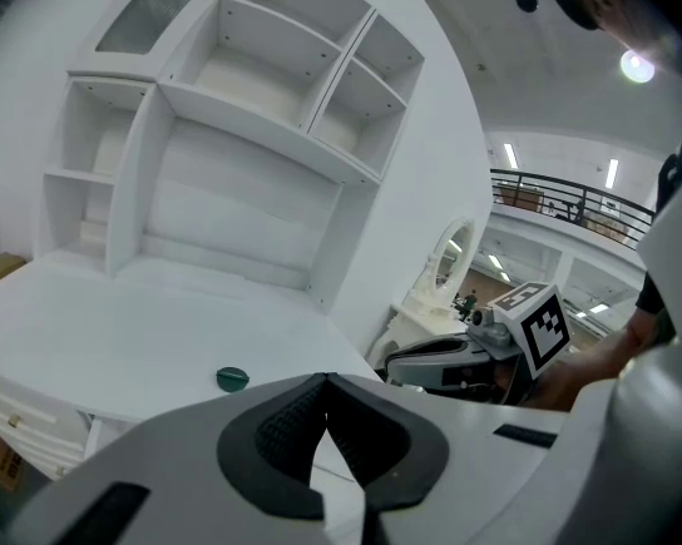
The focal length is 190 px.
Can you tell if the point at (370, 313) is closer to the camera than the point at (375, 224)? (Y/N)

N

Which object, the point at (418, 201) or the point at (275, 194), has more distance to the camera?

point at (418, 201)

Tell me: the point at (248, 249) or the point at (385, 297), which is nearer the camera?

point at (248, 249)

